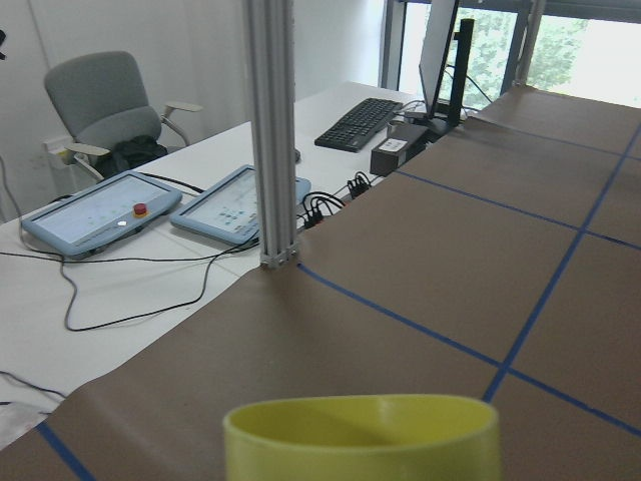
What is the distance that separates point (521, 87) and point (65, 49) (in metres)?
1.969

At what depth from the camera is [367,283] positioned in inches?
28.91

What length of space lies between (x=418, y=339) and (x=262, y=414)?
0.503m

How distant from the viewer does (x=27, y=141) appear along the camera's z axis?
2.165m

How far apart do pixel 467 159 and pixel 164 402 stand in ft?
2.782

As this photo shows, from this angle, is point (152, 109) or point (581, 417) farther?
point (152, 109)

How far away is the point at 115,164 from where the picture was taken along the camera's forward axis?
6.290 ft

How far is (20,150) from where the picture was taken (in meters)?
2.158

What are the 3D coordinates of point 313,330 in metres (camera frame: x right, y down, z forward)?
(-0.009, 0.123, 0.652)

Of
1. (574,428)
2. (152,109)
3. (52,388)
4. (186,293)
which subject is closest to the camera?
(574,428)

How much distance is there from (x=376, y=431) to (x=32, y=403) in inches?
27.23

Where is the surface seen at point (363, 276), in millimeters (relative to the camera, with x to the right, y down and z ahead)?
(68, 54, 748)

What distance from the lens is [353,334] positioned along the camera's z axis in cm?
64.5

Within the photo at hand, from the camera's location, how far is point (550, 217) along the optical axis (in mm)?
888

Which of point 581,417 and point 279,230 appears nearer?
point 581,417

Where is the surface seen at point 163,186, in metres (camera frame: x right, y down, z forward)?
(-0.387, -0.137, 1.148)

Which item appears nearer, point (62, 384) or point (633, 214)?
point (62, 384)

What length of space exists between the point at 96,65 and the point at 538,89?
1659mm

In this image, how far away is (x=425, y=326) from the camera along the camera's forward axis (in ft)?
2.155

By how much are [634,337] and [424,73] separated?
3.244 ft

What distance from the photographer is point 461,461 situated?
4.38 inches

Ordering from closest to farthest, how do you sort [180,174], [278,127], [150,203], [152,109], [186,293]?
[278,127], [186,293], [150,203], [180,174], [152,109]

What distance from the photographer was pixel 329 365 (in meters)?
0.601
